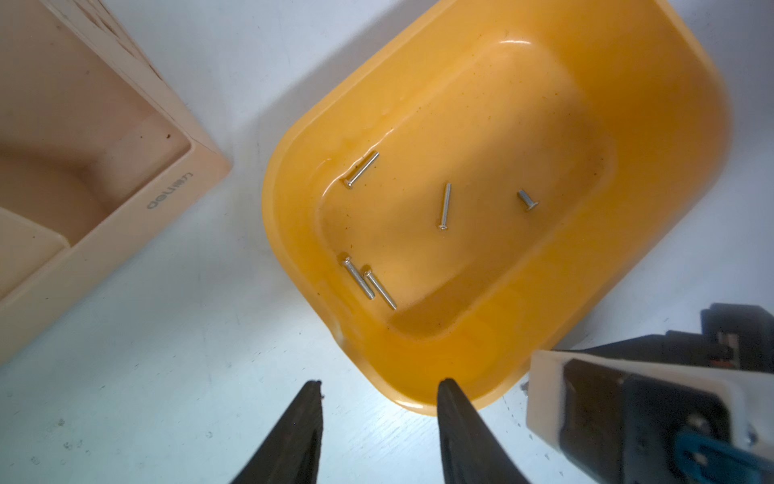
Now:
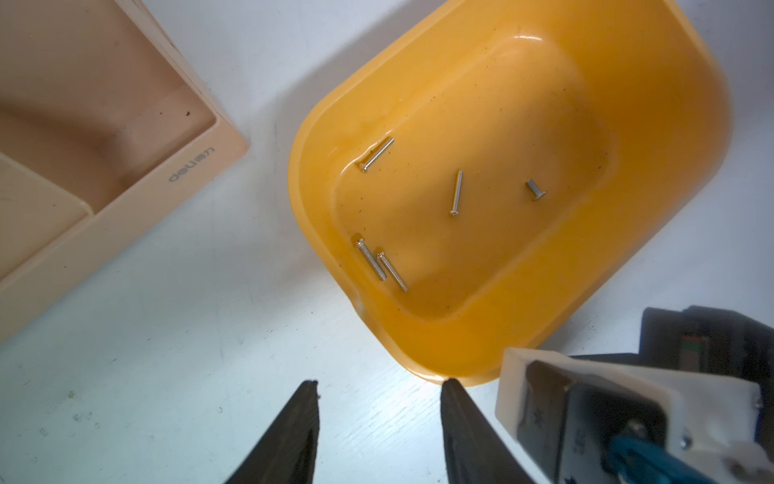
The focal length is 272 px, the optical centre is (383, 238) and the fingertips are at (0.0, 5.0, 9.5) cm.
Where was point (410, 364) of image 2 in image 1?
[392, 393]
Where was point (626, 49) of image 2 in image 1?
[618, 52]
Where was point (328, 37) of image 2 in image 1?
[310, 50]
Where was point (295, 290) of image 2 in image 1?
[281, 311]
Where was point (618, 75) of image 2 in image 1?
[611, 78]
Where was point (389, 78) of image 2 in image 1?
[368, 94]
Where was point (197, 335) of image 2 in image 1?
[184, 360]
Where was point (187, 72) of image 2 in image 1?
[158, 98]
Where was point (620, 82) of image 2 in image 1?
[614, 86]
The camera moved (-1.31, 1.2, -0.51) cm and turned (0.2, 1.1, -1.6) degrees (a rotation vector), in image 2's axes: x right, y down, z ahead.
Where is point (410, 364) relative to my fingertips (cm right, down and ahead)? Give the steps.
Match in image 1: (392, 393)
Lens distortion: small
With the camera's turn undone = (392, 393) rotated by (-0.2, -1.1, 1.6) degrees = (382, 394)
Parallax in y = 394 - 364 = 30 px
Pixels from centre = 394 - 238 = 156 px
Depth = (focal length * move down - pixels from centre * move ahead) / parallax = (272 * 1.2 - 156 * (-0.51)) / 30 = (326.4 - (-79.56)) / 30 = 405.96 / 30 = 13.5 cm
Right of the camera ≈ 1.4 cm
Down from the camera ≈ 5.8 cm
Offset = (right, down, depth) - fingertips = (1.4, 5.8, 13.5) - (0.0, 5.0, 9.5) = (1.4, 0.8, 4.0) cm
Between the fingers? no
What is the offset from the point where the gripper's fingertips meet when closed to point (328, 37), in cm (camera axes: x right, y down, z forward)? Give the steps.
Match in image 1: (310, 50)
Lens distortion: small
With the camera's turn undone = (310, 50) rotated by (-0.2, -1.1, 1.6) degrees = (310, 48)
Parallax in x = 310 - 328 = -18 px
Pixels from centre = 310 - 383 = -73 px
Depth = (focal length * move right - pixels from centre * move ahead) / parallax = (272 * (-1.31) - (-73) * (-0.51)) / (-18) = (-356.32 - 37.23) / (-18) = -393.55 / (-18) = 21.9 cm
Right of the camera ≈ -4.4 cm
Down from the camera ≈ -15.2 cm
Offset = (right, down, depth) - fingertips = (-4.4, -15.2, 21.9) - (0.0, 5.0, 9.5) = (-4.4, -20.2, 12.4) cm
Between the fingers? no
